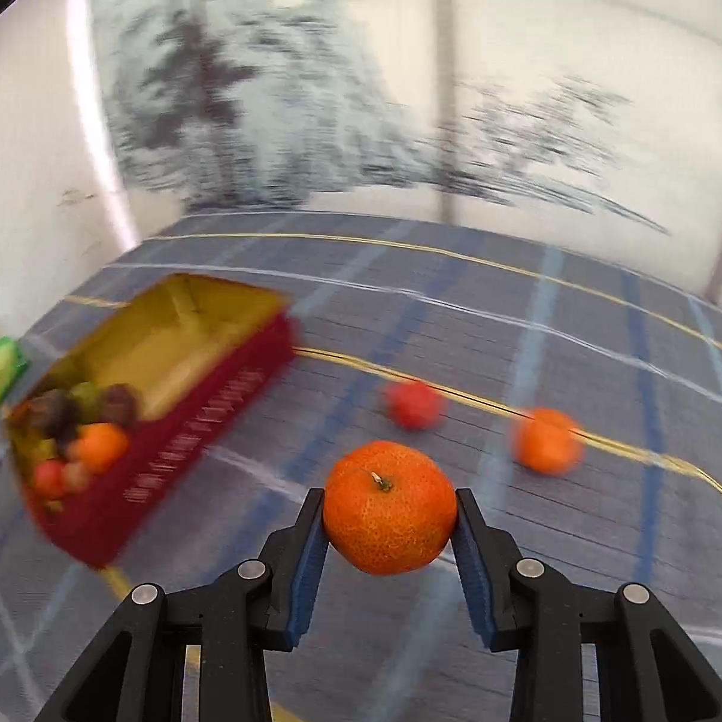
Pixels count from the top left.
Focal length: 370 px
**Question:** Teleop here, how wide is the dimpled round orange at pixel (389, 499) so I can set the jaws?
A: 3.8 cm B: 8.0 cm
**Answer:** A

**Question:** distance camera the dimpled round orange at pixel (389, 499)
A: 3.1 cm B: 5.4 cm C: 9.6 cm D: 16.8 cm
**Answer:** C

